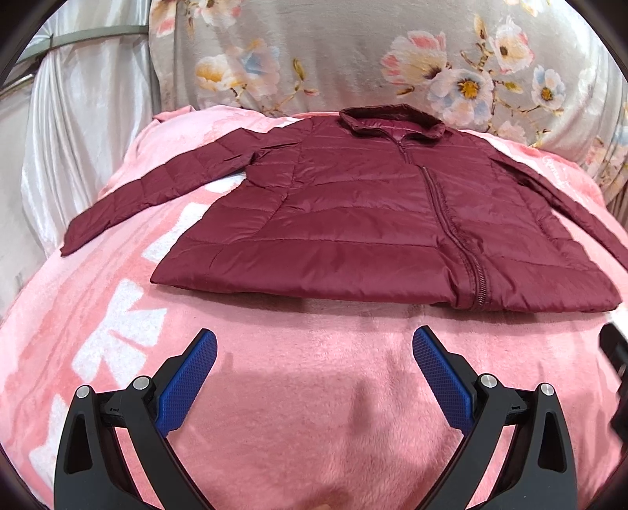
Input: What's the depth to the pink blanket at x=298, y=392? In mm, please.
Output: 127
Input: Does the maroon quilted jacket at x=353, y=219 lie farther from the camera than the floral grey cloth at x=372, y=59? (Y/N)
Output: N
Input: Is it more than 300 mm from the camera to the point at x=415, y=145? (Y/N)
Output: Y
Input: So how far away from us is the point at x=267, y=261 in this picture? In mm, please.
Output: 160
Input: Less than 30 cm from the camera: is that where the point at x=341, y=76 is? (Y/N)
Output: N
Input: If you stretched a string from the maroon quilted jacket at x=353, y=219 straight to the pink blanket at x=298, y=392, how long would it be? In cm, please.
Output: 14.1
